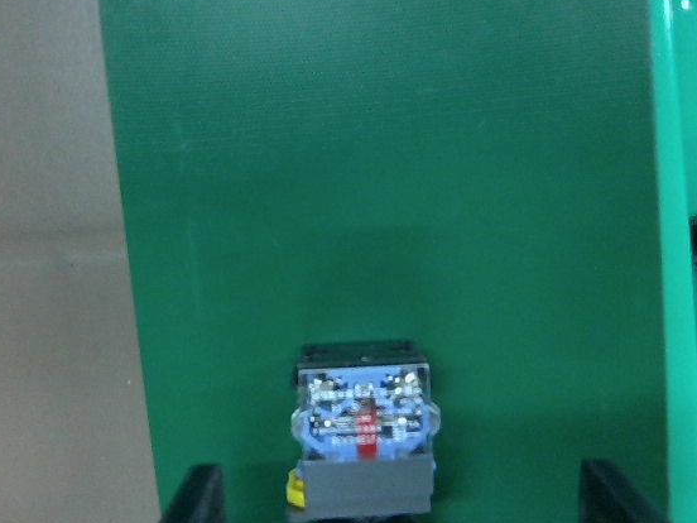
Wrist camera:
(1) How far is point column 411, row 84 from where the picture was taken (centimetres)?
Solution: The depth is 15.7 cm.
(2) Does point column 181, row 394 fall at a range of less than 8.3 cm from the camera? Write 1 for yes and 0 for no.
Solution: 0
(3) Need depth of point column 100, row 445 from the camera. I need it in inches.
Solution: 9.6 in or so.
